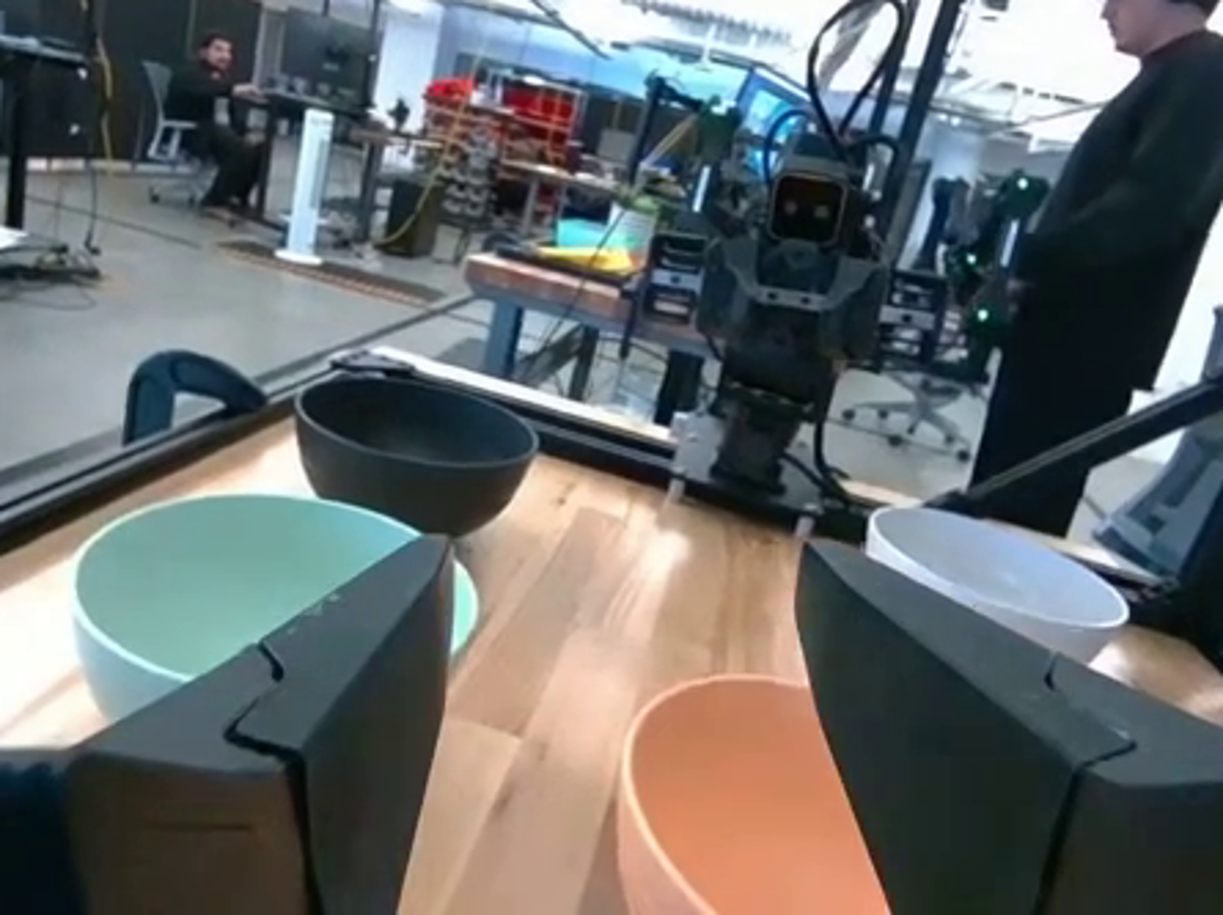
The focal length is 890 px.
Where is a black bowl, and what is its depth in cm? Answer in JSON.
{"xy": [405, 462], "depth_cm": 48.5}
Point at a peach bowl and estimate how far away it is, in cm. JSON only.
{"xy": [740, 844], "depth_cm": 33.4}
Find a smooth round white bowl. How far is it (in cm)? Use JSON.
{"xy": [974, 559], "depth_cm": 60.6}
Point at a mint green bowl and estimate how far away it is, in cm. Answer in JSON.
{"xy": [204, 570], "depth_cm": 38.6}
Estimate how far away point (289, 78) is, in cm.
503.1
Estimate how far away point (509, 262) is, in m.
1.861
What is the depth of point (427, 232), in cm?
527.7
